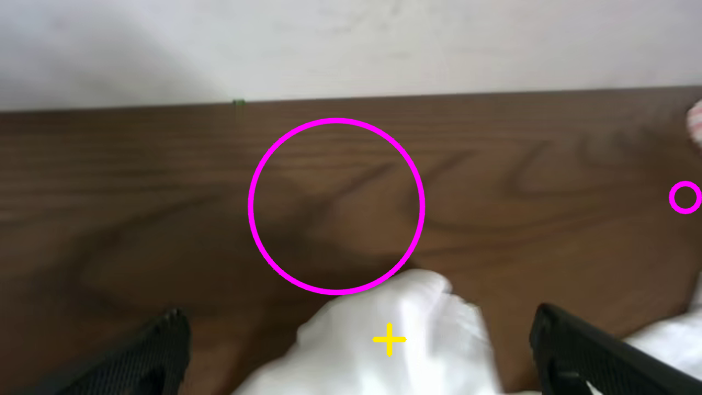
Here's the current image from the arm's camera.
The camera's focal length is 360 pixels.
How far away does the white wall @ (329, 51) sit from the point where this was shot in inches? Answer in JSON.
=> {"estimate_in": 9.2}
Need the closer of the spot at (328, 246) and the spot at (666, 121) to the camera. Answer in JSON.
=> {"estimate": "spot at (328, 246)"}
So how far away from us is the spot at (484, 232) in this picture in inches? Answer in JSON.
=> {"estimate_in": 10.7}
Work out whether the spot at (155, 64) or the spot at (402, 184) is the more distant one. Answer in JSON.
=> {"estimate": "spot at (402, 184)"}
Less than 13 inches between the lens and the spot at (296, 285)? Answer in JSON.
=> {"estimate": true}
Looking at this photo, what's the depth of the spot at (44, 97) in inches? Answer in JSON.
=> {"estimate_in": 7.4}
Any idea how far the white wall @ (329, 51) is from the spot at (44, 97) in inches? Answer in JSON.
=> {"estimate_in": 6.4}
